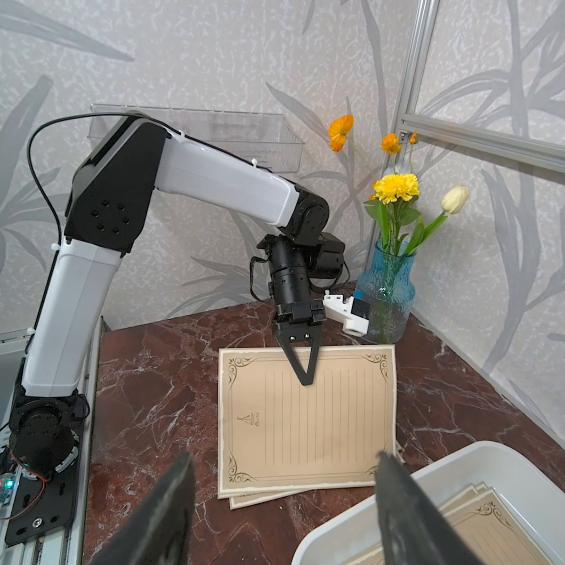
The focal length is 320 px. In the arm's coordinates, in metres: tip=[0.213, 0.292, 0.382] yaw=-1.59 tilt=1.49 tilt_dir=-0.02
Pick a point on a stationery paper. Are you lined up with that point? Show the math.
Stationery paper: pixel (301, 438)
Where the gripper would land if lowered vertically: below the image
Gap right in the image ≈ 0.039 m
Gap up in the image ≈ 0.225 m
Image right, in the arm's axes = (cos(yaw), sin(yaw)) = (cos(-1.59), sin(-1.59)) = (-0.019, -1.000)
Image up, in the arm's axes = (-sin(yaw), cos(yaw)) = (1.000, -0.019)
Move = gap right × image right + gap up × image up = 0.039 × (-0.019, -1.000) + 0.225 × (1.000, -0.019) = (0.224, -0.043) m
Target = tip + move = (0.213, 0.292) + (0.224, -0.043) = (0.437, 0.249) m
Distance to move = √(0.224² + (-0.043)²) = 0.228 m
Lined up (within 0.02 m)? 0.228 ≥ 0.02, so no
